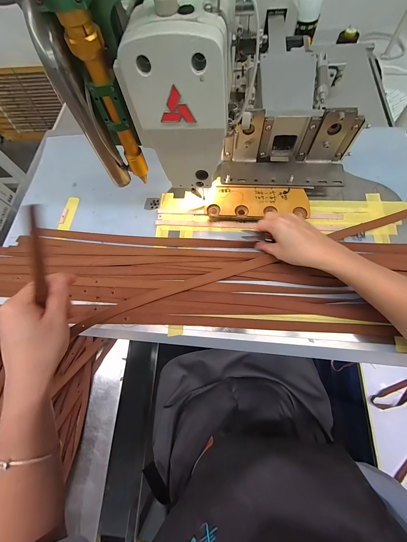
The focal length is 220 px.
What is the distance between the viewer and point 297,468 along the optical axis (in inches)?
9.77

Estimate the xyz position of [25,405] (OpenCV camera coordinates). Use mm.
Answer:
(-171, 129, 207)

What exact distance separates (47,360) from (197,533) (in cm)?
22.2

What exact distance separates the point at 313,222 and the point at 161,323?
1.056 ft

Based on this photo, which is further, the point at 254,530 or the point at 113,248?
the point at 113,248

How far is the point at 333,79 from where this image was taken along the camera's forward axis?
0.457 m

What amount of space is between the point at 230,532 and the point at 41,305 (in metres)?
0.291

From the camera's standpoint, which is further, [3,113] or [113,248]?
[3,113]

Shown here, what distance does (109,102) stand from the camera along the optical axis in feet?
0.820

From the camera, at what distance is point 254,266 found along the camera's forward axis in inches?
14.16

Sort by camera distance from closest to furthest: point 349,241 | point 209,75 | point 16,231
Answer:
point 209,75 < point 349,241 < point 16,231

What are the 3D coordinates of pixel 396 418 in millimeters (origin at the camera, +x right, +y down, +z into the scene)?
(541, 415, 606)

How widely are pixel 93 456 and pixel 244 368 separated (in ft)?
1.373

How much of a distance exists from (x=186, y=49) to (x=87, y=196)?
0.358 m

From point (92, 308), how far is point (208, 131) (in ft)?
1.038

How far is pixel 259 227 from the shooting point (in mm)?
348

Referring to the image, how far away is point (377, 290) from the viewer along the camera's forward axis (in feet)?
0.871

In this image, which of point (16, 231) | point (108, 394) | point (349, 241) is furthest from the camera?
point (108, 394)

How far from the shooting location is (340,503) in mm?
212

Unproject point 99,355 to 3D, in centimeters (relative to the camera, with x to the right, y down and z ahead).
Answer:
(-28.2, 22.9, 58.7)

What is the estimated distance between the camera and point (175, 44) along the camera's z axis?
0.179 m

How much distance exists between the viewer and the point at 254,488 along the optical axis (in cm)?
23.9

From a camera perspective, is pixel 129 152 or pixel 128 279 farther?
pixel 128 279
